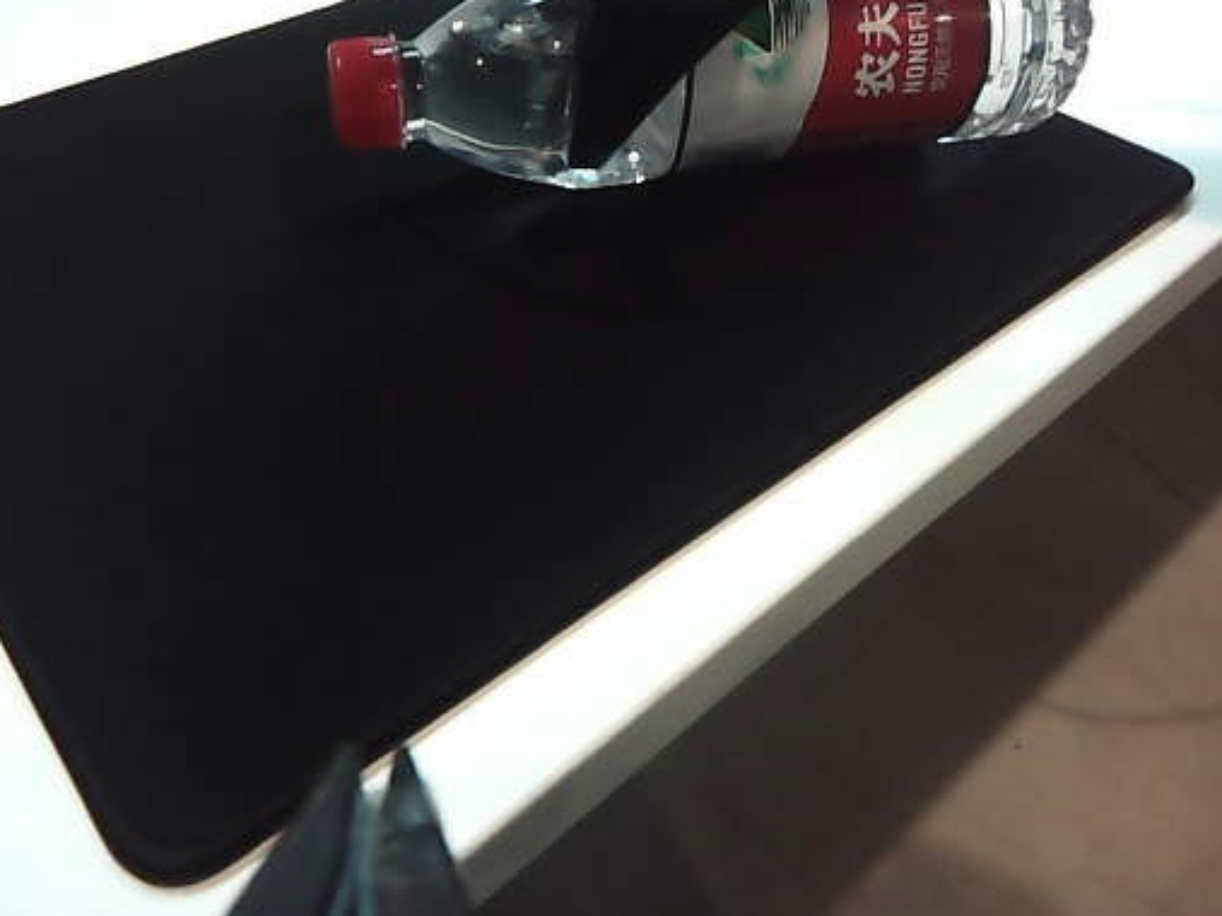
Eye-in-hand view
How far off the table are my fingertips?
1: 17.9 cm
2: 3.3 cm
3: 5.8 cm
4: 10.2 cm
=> 4
